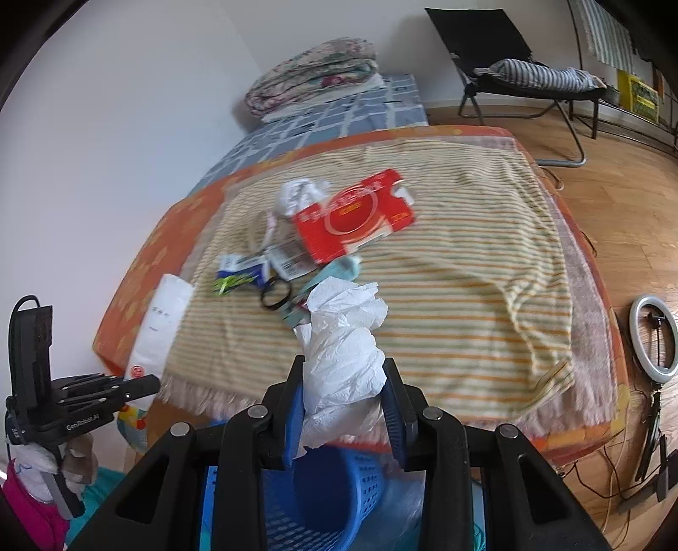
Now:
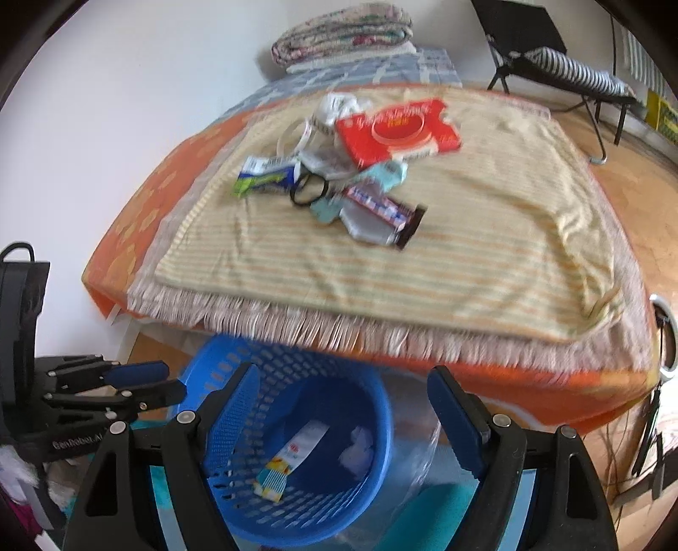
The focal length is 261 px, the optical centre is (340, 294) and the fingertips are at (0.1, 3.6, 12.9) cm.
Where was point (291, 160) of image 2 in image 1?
[260, 257]
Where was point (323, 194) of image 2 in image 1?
[288, 297]
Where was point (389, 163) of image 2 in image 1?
[343, 259]
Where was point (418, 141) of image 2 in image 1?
[371, 227]
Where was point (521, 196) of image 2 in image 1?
[472, 273]
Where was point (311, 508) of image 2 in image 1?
[316, 544]
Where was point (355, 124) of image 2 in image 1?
[311, 219]
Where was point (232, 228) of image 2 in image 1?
[219, 327]
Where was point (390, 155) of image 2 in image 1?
[345, 249]
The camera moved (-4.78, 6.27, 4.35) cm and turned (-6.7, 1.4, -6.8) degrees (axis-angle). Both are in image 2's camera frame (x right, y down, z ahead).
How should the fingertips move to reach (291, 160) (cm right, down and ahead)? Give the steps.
Match in image 1: (260, 257)
Lens distortion: too large to triangulate
Estimated depth ≈ 28.4 cm
Right of the camera ≈ -6.0 cm
Down from the camera ≈ -16.4 cm
Offset = (right, down, depth) − fingertips = (-6.0, -16.4, 28.4) − (0.1, 3.6, 12.9) = (-6.1, -20.0, 15.5) cm
Between the fingers? no
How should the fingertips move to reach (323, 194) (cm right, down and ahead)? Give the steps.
Match in image 1: (288, 297)
Lens distortion: too large to triangulate
Estimated depth ≈ 25.4 cm
Right of the camera ≈ -1.7 cm
Down from the camera ≈ -10.3 cm
Offset = (right, down, depth) − fingertips = (-1.7, -10.3, 25.4) − (0.1, 3.6, 12.9) = (-1.8, -13.9, 12.5) cm
Between the fingers? no
